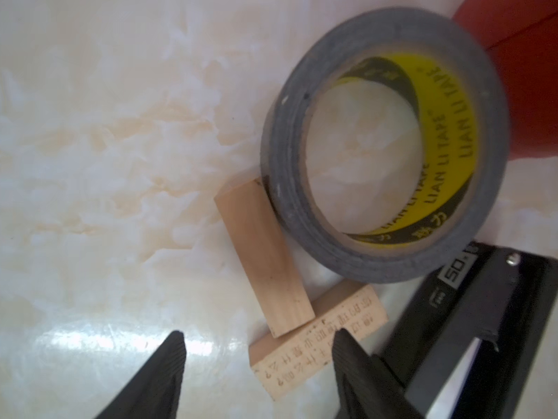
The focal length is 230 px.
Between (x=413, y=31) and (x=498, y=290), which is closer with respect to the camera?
(x=413, y=31)

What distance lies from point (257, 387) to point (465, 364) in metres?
0.114

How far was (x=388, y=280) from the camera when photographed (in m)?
0.111

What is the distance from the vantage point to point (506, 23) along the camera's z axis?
0.108m

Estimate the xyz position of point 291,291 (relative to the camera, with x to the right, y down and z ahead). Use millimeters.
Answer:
(6, 39, 121)

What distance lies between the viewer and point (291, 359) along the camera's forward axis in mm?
125

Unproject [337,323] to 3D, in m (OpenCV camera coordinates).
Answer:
(0.030, 0.056, 0.128)

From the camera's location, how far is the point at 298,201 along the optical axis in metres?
0.097

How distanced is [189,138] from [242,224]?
48 millimetres

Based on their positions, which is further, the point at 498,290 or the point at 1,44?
the point at 498,290

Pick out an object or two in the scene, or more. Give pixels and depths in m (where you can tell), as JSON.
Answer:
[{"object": "printed block", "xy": [317, 337], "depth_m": 0.126}, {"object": "plain block", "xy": [264, 257], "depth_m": 0.116}, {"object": "red pen cup", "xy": [547, 90]}, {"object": "black stapler", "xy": [484, 326], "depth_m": 0.133}, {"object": "grey tape roll", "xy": [377, 261], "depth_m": 0.109}]

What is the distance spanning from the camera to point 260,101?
12.0 cm

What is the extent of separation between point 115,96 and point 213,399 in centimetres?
16.2

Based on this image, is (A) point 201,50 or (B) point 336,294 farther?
(B) point 336,294

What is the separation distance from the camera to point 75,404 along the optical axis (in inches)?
4.62

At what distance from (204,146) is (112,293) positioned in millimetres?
87

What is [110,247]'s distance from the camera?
0.112 metres

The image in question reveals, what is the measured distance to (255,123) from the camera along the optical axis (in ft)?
0.395
